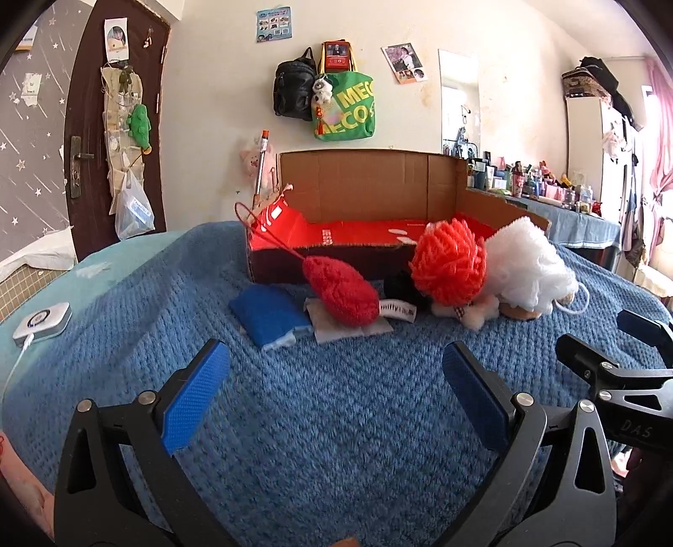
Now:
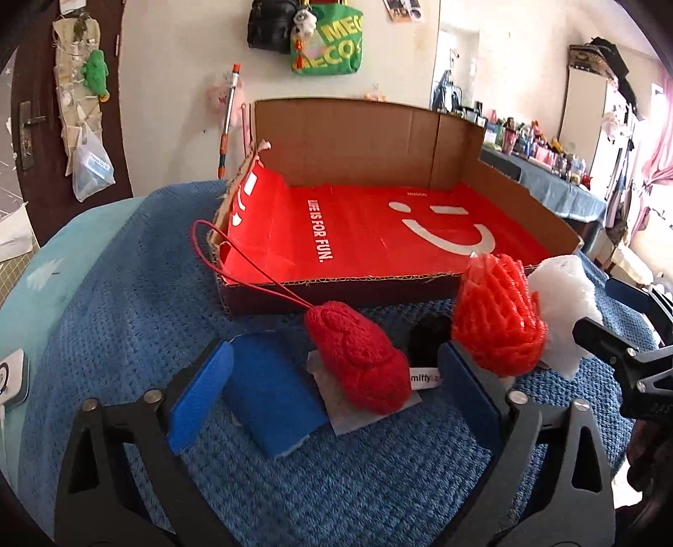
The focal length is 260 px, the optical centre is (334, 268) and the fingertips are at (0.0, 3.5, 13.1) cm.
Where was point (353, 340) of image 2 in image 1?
[331, 267]
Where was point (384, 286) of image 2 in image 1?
[363, 252]
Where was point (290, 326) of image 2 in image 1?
[295, 287]
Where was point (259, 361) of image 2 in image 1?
[265, 294]
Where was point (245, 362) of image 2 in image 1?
[254, 292]
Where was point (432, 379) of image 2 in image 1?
[400, 310]
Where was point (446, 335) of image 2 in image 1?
[411, 279]
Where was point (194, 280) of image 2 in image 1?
[229, 266]
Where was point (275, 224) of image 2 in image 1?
[294, 238]
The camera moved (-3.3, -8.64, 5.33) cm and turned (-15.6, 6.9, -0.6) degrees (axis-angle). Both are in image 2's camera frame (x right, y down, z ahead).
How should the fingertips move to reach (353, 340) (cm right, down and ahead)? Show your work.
In image 1: (331, 267)
Lens distortion: small
With the camera's turn undone = (331, 267) rotated by (15.6, -6.9, 0.6) degrees = (299, 194)
Disparity in y = 194 - 340 = -146 px
Pixels from centre = 194 - 268 = -74 px
Depth = (focal length * move down - pixels from centre * move ahead) / disparity = (260 * (-8.64) - (-74) * 5.33) / (-146) = (-2246.4 - (-394.42)) / (-146) = -1851.98 / (-146) = 12.7 cm
Right of the camera = (x - centre x) * depth / focal length = (353 - 334) * 12.7 / 260 = 0.9 cm
Down from the camera = (y - centre y) * depth / focal length = (340 - 268) * 12.7 / 260 = 3.5 cm
Offset = (right, down, depth) - fingertips = (0.9, 3.5, 12.7) - (0.0, 3.5, 13.1) = (0.9, 0.0, -0.4) cm
Between the fingers? yes
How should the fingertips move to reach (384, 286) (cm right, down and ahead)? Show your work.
In image 1: (363, 252)
Lens distortion: small
With the camera's turn undone = (363, 252) rotated by (15.6, -6.9, 0.6) degrees = (333, 178)
Disparity in y = 178 - 286 = -108 px
Pixels from centre = 178 - 268 = -90 px
Depth = (focal length * move down - pixels from centre * move ahead) / disparity = (260 * (-8.64) - (-90) * 5.33) / (-108) = (-2246.4 - (-479.7)) / (-108) = -1766.7 / (-108) = 16.4 cm
Right of the camera = (x - centre x) * depth / focal length = (384 - 334) * 16.4 / 260 = 3.2 cm
Down from the camera = (y - centre y) * depth / focal length = (286 - 268) * 16.4 / 260 = 1.1 cm
Offset = (right, down, depth) - fingertips = (3.2, 1.1, 16.4) - (0.0, 3.5, 13.1) = (3.2, -2.4, 3.3) cm
Between the fingers? no
